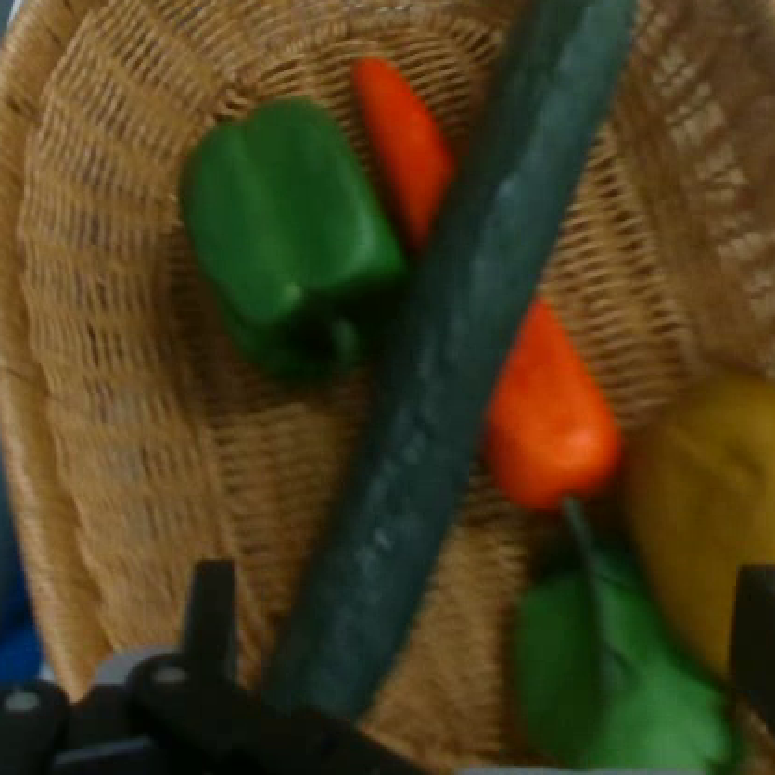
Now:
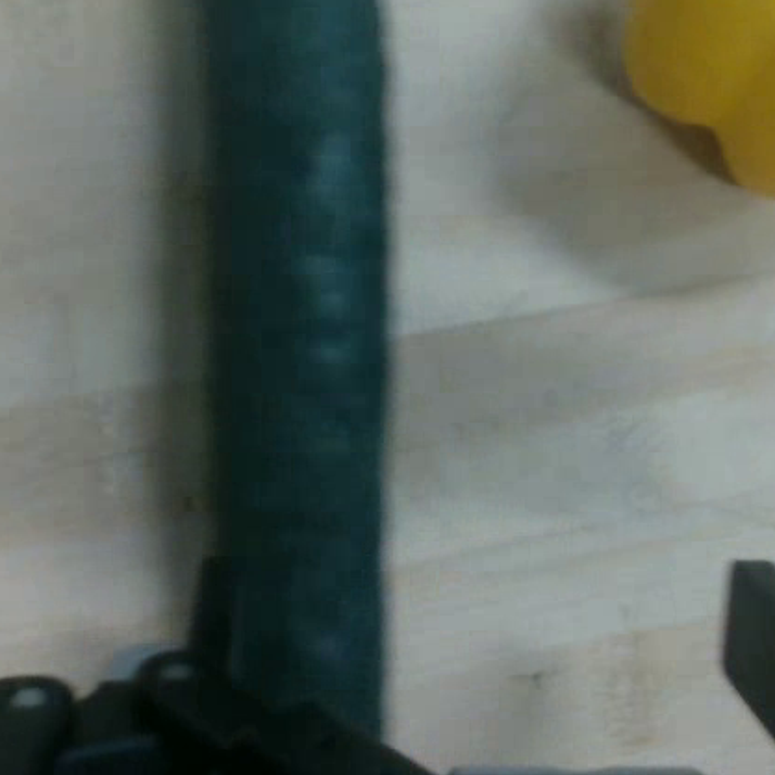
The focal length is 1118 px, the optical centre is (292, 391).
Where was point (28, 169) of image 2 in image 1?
out of view
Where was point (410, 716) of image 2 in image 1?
out of view
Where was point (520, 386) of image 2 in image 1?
out of view
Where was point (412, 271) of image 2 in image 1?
out of view
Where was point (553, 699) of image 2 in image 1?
out of view
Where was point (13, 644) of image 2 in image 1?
out of view
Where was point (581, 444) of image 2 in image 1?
out of view
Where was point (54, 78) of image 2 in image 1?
out of view
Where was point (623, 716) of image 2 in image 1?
out of view
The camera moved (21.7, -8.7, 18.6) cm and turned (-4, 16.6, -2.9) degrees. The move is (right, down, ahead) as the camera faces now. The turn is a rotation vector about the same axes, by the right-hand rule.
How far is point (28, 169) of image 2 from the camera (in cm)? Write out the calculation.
Match in image 1: out of view, so can't triangulate
Estimated depth ≈ 24.3 cm
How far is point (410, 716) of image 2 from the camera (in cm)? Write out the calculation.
Match in image 1: out of view, so can't triangulate
Estimated depth ≈ 23.3 cm
